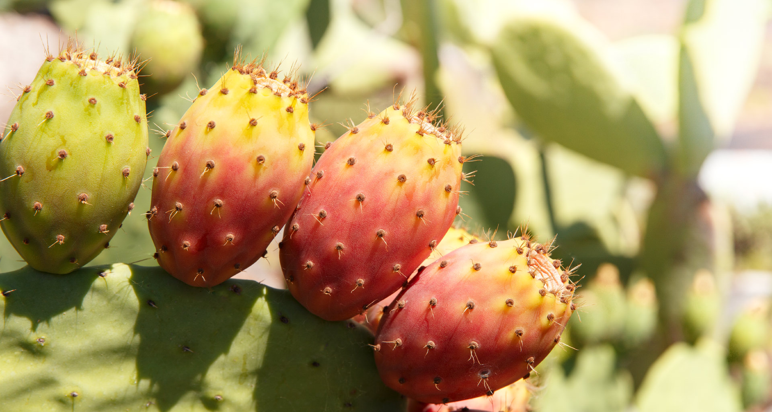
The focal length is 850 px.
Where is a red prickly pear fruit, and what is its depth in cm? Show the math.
Location: (231, 174)
Opposite edges: (182, 281), (275, 72)
Size in pixels = √((275 - 182)² + (281 - 72)²) = 229 px
True size ≈ 7.7 cm
Depth = focal length × true size / size in pixels = 850 × 7.7 / 229 = 28.6 cm
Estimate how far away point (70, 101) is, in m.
0.280
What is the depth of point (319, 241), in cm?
29.7
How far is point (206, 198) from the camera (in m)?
0.285
